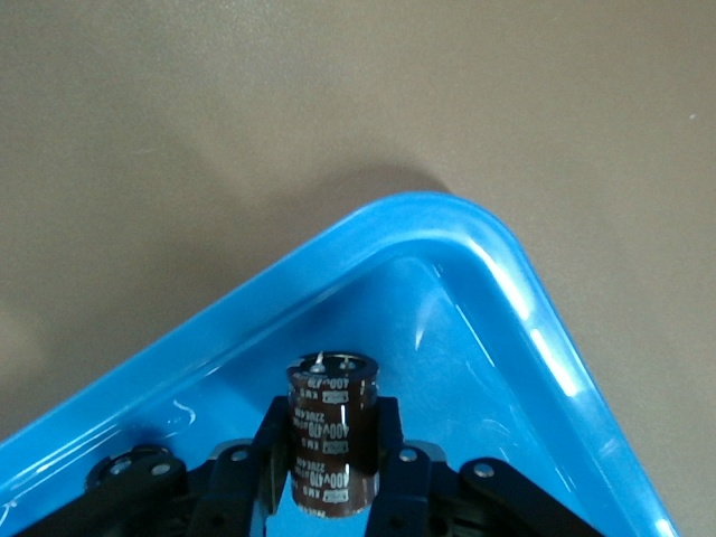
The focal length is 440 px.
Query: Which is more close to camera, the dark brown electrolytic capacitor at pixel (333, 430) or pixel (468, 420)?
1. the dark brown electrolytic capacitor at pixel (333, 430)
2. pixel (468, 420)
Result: 1
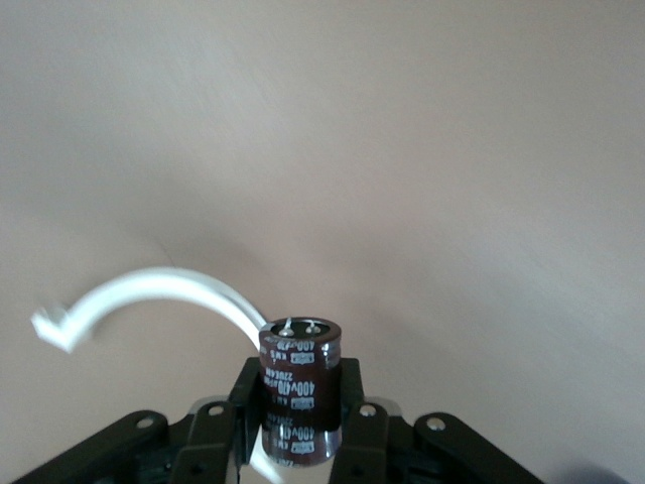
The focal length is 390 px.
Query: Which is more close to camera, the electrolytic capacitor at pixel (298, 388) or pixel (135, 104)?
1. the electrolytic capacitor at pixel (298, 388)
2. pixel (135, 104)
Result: 1
